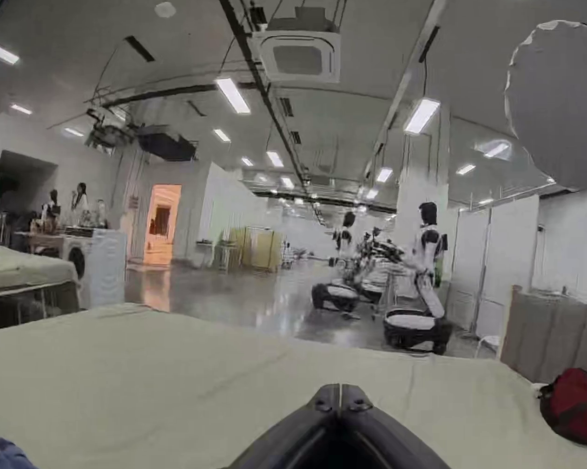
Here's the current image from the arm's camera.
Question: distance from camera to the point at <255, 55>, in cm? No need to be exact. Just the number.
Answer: 366

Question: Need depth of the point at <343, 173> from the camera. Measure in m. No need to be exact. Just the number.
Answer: 8.51

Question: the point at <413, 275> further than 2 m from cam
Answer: yes

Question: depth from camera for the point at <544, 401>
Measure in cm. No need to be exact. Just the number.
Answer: 42

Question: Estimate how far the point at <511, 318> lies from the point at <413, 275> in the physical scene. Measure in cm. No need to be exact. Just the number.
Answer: 164

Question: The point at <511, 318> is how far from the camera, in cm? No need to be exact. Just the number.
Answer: 88

